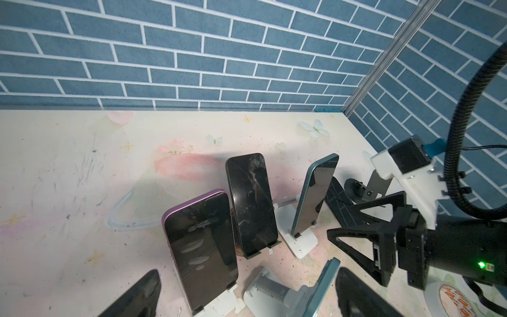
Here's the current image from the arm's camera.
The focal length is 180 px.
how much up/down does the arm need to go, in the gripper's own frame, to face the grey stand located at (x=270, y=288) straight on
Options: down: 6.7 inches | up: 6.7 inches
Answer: down: 6.7 inches
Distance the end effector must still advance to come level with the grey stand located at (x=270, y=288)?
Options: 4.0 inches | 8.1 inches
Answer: 4.0 inches
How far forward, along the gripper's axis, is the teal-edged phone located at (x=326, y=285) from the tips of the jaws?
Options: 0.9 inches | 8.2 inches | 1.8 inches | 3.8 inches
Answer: 1.8 inches
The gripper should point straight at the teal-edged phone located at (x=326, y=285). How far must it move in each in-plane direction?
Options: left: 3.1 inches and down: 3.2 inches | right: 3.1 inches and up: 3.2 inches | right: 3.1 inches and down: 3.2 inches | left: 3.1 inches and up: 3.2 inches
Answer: right: 3.1 inches and down: 3.2 inches
